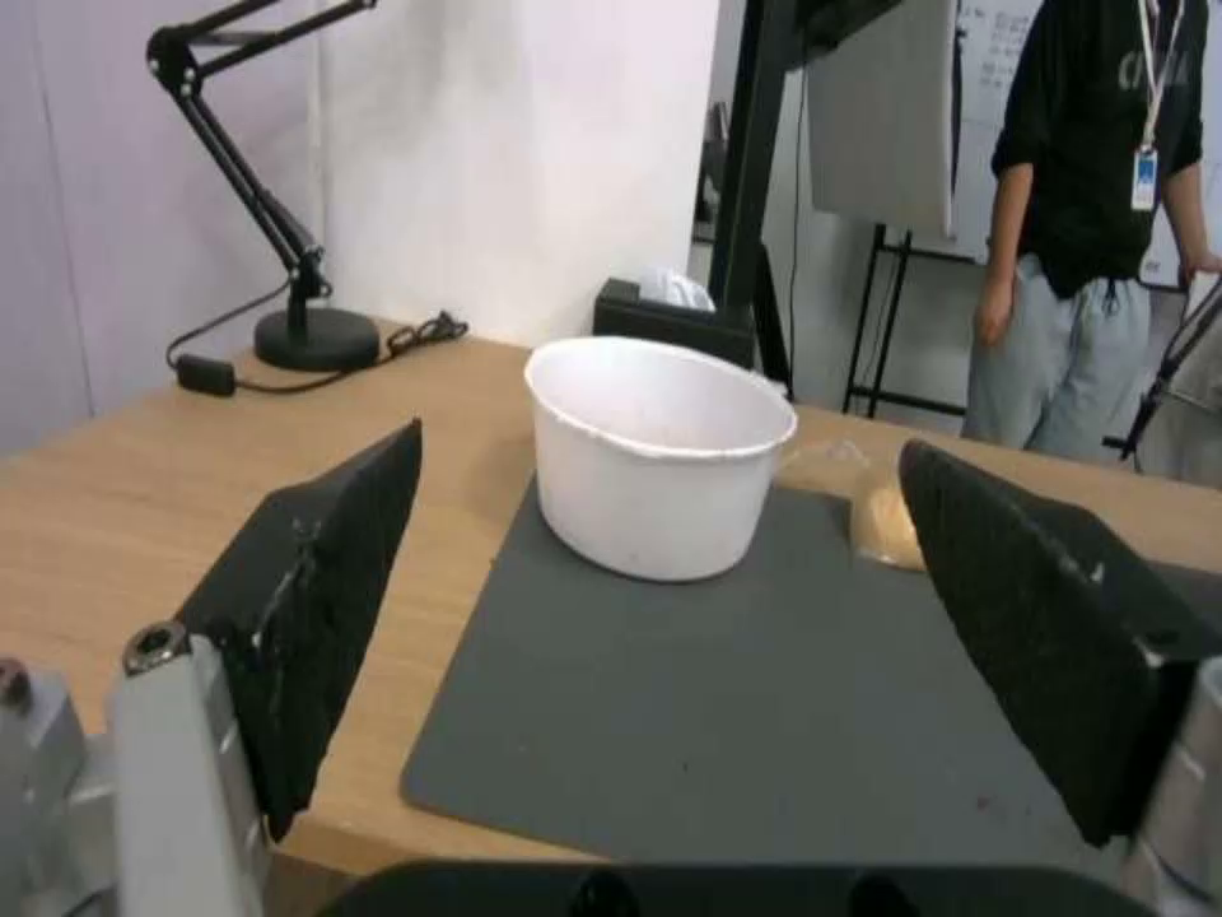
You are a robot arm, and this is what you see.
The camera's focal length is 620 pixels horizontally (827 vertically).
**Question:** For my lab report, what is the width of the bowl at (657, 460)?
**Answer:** 18.4 cm

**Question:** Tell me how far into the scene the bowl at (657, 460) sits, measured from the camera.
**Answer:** 42.2 cm

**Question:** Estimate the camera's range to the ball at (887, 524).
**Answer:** 53.5 cm

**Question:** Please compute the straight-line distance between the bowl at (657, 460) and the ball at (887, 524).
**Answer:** 24.1 cm

